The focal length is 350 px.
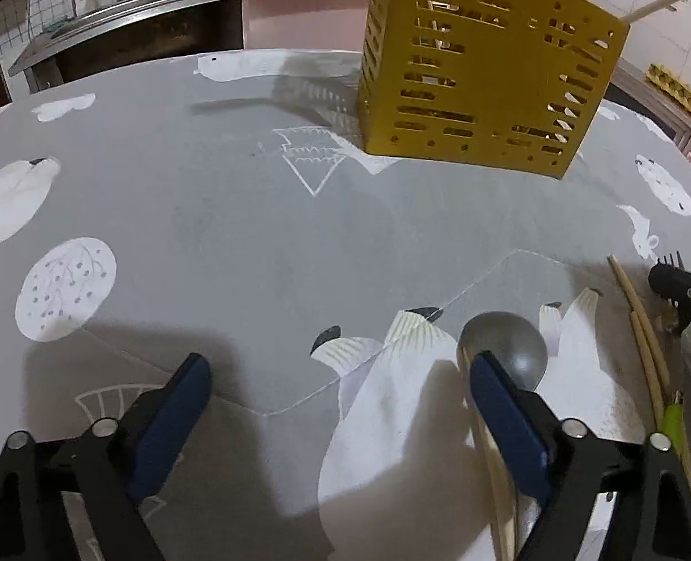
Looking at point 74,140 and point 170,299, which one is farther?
point 74,140

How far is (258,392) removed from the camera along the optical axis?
0.11m

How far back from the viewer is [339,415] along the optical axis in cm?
11.1

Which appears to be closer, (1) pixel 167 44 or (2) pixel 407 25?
(2) pixel 407 25

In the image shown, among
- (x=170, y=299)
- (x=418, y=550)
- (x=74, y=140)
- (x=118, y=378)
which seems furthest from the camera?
(x=74, y=140)

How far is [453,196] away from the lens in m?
0.18

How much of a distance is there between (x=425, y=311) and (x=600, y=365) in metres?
0.09

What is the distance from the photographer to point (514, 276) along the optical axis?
0.499 feet

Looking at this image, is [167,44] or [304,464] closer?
[304,464]

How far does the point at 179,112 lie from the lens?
0.20 metres

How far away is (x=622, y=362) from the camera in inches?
5.05

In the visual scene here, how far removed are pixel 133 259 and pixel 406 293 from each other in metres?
0.12

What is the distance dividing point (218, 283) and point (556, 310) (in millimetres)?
152

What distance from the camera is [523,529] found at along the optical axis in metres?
0.09

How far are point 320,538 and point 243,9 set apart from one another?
1.02 m

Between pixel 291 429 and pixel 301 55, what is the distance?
301mm

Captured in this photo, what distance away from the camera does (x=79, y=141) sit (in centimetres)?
18.4

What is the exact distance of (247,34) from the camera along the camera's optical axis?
75.2cm

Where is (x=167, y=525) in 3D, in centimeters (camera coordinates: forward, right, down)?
(8.0, -5.6, 7.9)

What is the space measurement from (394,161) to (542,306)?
0.375 feet

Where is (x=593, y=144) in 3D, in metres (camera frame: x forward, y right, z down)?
(0.251, 0.237, -0.125)

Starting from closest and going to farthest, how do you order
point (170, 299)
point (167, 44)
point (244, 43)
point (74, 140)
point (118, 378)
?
point (118, 378) < point (170, 299) < point (74, 140) < point (167, 44) < point (244, 43)

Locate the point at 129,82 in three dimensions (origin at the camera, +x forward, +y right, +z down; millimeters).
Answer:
(238, -199, -181)
